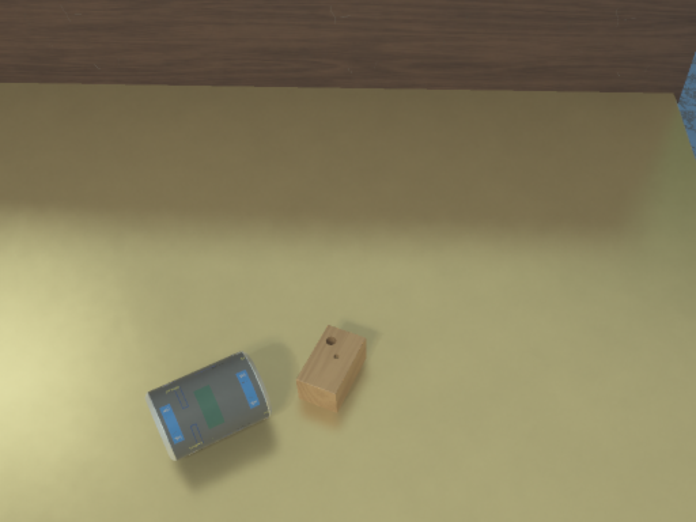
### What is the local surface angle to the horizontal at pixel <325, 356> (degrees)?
0

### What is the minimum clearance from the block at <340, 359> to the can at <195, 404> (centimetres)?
3.5

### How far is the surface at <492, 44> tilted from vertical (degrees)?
0

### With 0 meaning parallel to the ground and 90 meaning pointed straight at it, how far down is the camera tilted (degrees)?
48

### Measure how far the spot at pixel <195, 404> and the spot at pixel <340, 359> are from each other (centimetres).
16.0

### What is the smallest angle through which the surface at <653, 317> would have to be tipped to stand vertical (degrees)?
90

